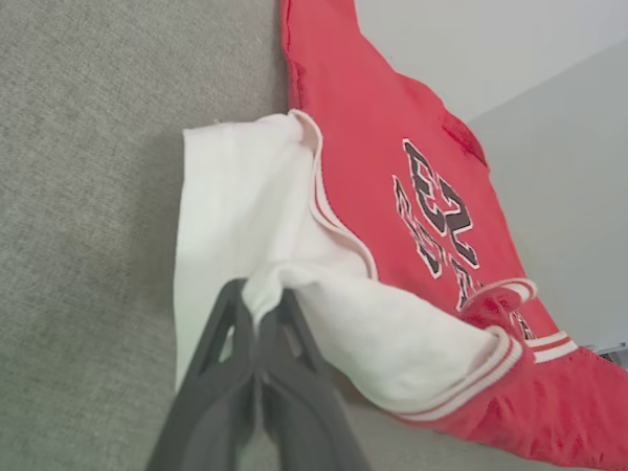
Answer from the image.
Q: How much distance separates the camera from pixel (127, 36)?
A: 18.2 centimetres
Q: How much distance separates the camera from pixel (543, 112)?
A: 78.3 centimetres
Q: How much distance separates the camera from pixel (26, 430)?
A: 12.1 centimetres
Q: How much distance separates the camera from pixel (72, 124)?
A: 15.2 centimetres
